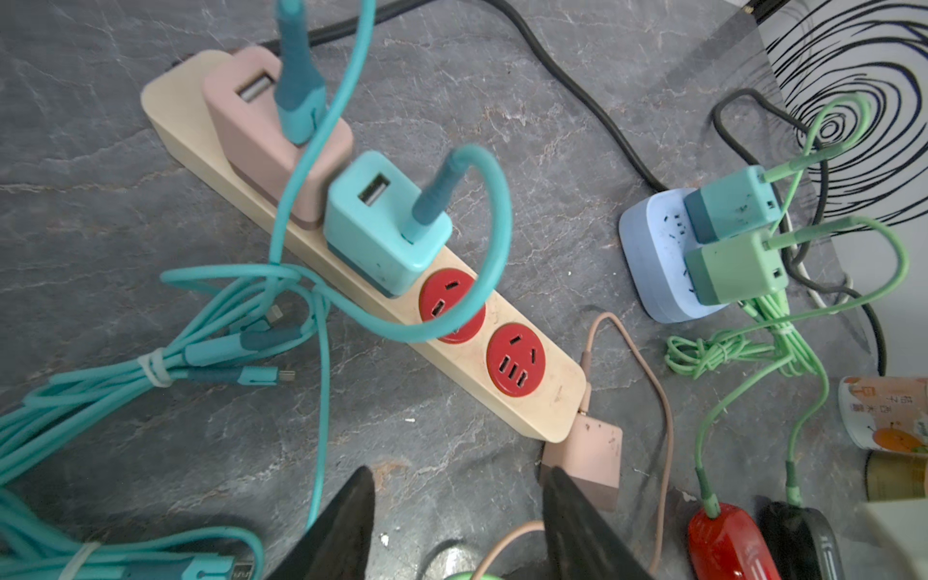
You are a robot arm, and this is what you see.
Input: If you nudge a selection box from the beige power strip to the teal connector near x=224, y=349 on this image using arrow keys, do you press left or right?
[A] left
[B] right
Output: [A] left
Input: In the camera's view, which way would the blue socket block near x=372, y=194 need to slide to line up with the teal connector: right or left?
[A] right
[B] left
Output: [B] left
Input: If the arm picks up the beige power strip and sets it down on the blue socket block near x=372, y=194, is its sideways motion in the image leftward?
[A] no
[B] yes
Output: [B] yes
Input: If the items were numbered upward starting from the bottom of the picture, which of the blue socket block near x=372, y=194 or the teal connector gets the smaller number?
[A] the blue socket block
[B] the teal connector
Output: [B] the teal connector
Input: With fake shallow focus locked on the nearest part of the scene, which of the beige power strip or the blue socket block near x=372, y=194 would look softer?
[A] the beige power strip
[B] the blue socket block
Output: [A] the beige power strip
